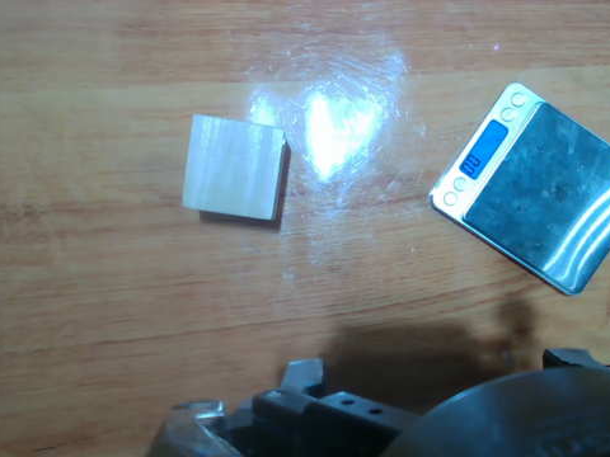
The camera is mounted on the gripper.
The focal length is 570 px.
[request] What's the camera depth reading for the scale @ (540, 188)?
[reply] Depth: 16.0 inches.
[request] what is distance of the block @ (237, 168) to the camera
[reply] Looks like 14.8 inches.
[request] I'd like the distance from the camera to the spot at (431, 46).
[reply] About 16.7 inches from the camera.
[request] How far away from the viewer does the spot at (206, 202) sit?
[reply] It's roughly 14.8 inches from the lens.
